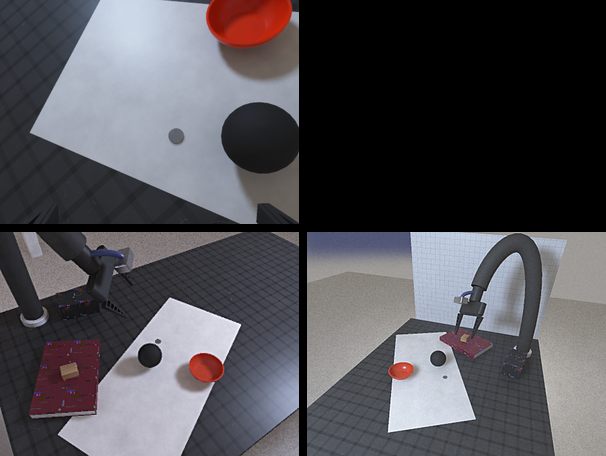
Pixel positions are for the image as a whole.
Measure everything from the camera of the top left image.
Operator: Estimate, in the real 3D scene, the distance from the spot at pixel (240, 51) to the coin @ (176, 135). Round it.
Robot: 6 inches.
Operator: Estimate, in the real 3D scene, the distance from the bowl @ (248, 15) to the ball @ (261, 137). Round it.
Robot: 8 inches.
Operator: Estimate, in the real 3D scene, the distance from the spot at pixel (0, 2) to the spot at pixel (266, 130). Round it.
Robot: 24 inches.
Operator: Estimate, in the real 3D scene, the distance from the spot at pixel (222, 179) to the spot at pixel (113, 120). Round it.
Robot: 6 inches.
